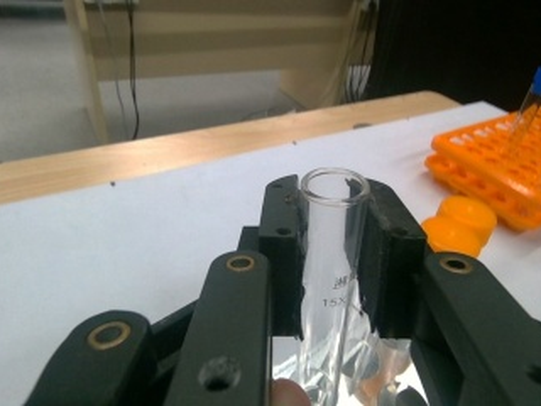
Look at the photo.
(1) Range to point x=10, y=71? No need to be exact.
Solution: Roughly 224 cm.
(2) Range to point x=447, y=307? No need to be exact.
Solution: Roughly 6 cm.
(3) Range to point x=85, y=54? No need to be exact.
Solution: Roughly 133 cm.
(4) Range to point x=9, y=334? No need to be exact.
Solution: Roughly 21 cm.
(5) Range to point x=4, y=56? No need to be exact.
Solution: Roughly 243 cm.
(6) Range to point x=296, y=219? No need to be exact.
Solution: Roughly 9 cm.
